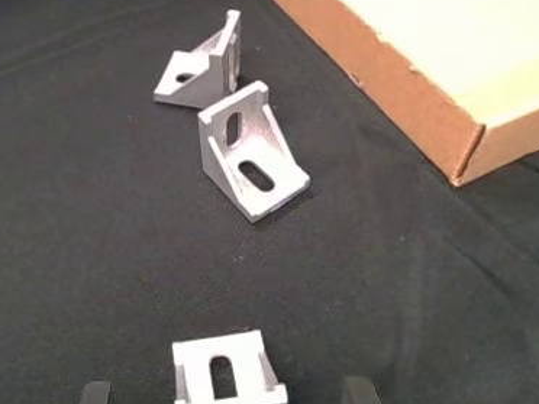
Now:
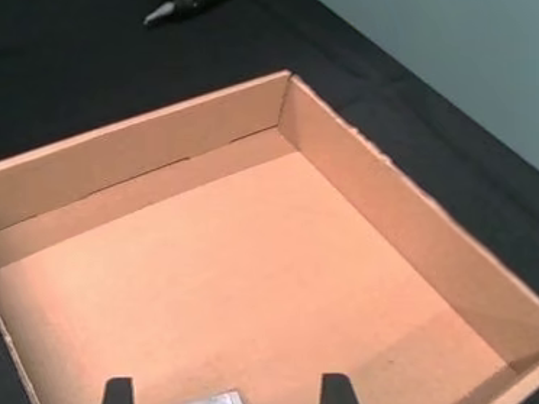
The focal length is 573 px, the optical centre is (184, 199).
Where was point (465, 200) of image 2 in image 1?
out of view
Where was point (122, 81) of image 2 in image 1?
out of view
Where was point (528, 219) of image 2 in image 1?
out of view
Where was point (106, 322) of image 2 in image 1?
[376, 19]
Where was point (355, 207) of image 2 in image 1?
out of view
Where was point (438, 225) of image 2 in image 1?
out of view
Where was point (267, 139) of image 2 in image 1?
out of view
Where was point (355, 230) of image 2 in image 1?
out of view
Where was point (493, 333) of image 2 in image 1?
out of view
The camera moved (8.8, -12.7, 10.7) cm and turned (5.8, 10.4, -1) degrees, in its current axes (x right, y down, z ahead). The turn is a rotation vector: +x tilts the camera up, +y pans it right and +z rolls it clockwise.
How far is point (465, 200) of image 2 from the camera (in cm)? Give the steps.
Same point in image 1: out of view, so can't triangulate
Depth ≈ 33.6 cm
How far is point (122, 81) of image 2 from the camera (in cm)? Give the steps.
Same point in image 1: out of view, so can't triangulate
Depth ≈ 37.8 cm
